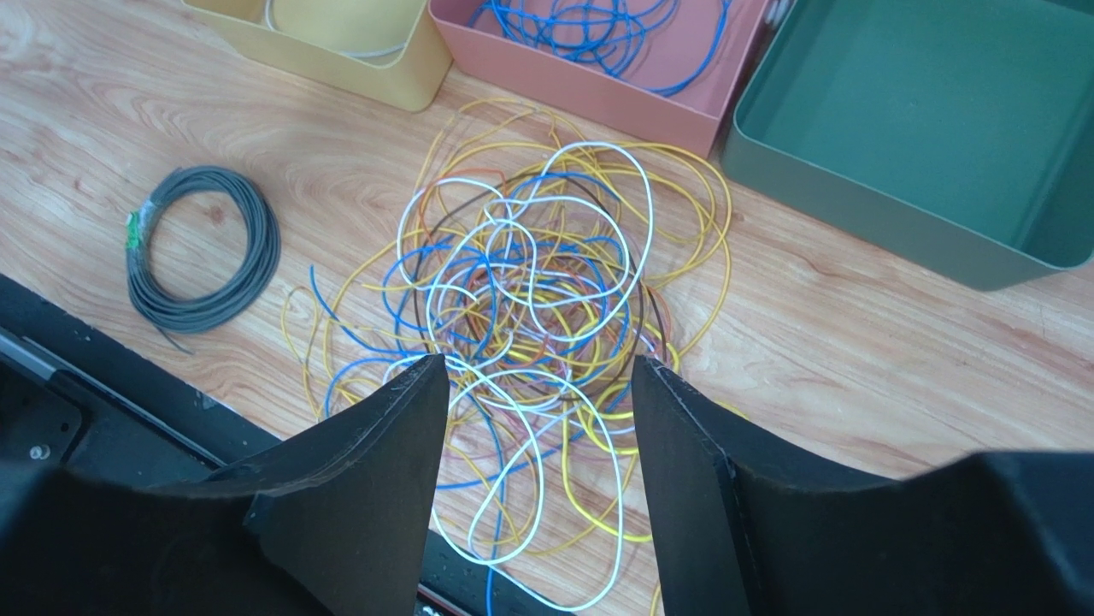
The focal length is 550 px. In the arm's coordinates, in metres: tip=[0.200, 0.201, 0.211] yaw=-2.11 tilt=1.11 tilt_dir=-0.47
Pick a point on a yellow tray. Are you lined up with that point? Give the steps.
Yellow tray: pixel (325, 26)
Spot straight below the gripper: (585, 403)
Error right in the image ≈ -0.196 m
Error up in the image ≈ 0.289 m
Image right, in the arm's axes = (cos(yaw), sin(yaw)) = (cos(-2.11), sin(-2.11)) = (-0.513, -0.858)
Image up, in the arm's axes = (-sin(yaw), cos(yaw)) = (0.858, -0.513)
Move = error right × image right + error up × image up = -0.196 × (-0.513, -0.858) + 0.289 × (0.858, -0.513) = (0.349, 0.020) m
Goal = tip + move = (0.200, 0.201) + (0.349, 0.020) = (0.549, 0.221) m
Distance to move = √(0.349² + 0.020²) = 0.350 m
Lined up (within 0.02 m)? 0.350 ≥ 0.02, so no
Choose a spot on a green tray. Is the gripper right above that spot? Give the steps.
Green tray: pixel (913, 131)
Spot straight below the gripper: (585, 403)
Error right in the image ≈ 0.207 m
Error up in the image ≈ 0.165 m
Image right, in the arm's axes = (cos(yaw), sin(yaw)) = (cos(-2.11), sin(-2.11)) = (-0.513, -0.858)
Image up, in the arm's axes = (-sin(yaw), cos(yaw)) = (0.858, -0.513)
Move = error right × image right + error up × image up = 0.207 × (-0.513, -0.858) + 0.165 × (0.858, -0.513) = (0.035, -0.262) m
Goal = tip + move = (0.200, 0.201) + (0.035, -0.262) = (0.235, -0.061) m
Distance to move = √(0.035² + (-0.262)²) = 0.264 m
Lined up (within 0.02 m)? 0.264 ≥ 0.02, so no
